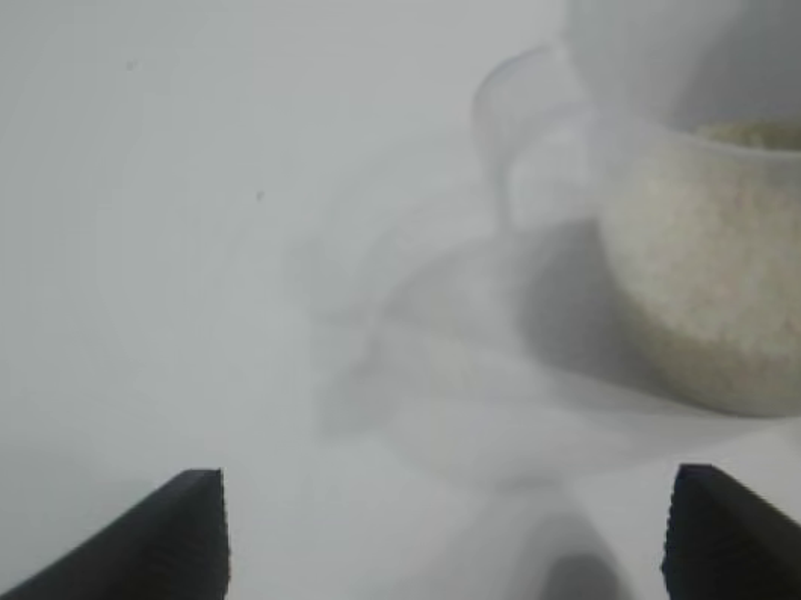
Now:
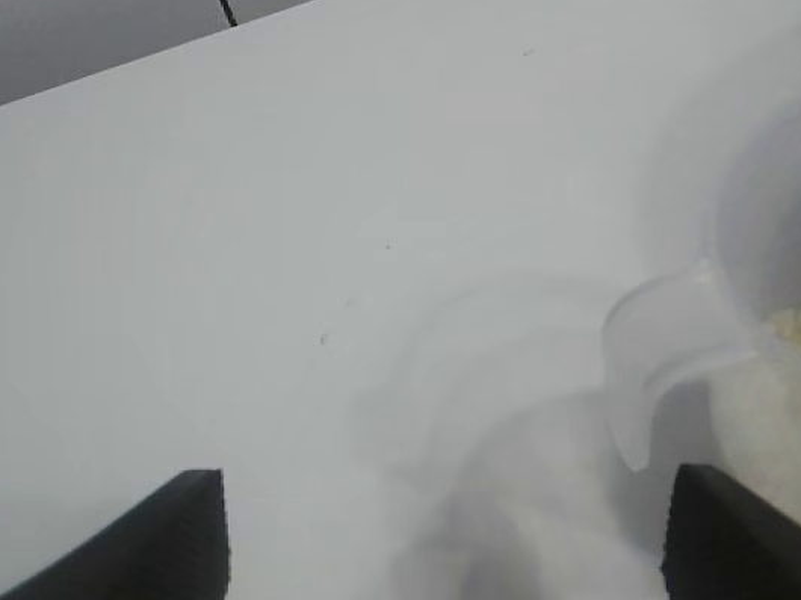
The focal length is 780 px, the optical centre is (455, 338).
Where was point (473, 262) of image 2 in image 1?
[408, 123]
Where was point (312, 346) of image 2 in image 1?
[251, 207]
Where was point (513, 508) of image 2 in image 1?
[433, 337]
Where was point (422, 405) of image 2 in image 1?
[353, 254]
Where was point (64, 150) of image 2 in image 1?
[12, 39]
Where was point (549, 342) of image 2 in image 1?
[475, 191]
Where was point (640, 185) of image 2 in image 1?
[572, 42]
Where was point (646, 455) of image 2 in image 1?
[558, 285]
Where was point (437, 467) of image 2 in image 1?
[365, 306]
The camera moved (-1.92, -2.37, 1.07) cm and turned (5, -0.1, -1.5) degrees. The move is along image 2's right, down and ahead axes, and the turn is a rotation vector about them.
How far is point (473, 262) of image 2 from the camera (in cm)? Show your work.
Same point in image 1: (408, 123)
Lens distortion: small
Without the rotation = (408, 123) rotated by (-5, 0.1, 1.5) degrees = (415, 194)
Shift in y = 194 - 262 = -68 px
Pixels from centre = 194 - 338 = -144 px
Depth = (focal length * move down - pixels from centre * move ahead) / shift = (780 * (-2.37) - (-144) * 1.07) / (-68) = (-1848.6 - (-154.08)) / (-68) = -1694.52 / (-68) = 24.9 cm
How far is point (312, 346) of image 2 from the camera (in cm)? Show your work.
Same point in image 1: (251, 207)
Lens distortion: small
Without the rotation = (251, 207) rotated by (-5, 0.1, 1.5) degrees = (257, 271)
Shift in y = 271 - 346 = -75 px
Pixels from centre = 271 - 338 = -67 px
Depth = (focal length * move down - pixels from centre * move ahead) / shift = (780 * (-2.37) - (-67) * 1.07) / (-75) = (-1848.6 - (-71.69)) / (-75) = -1776.91 / (-75) = 23.7 cm
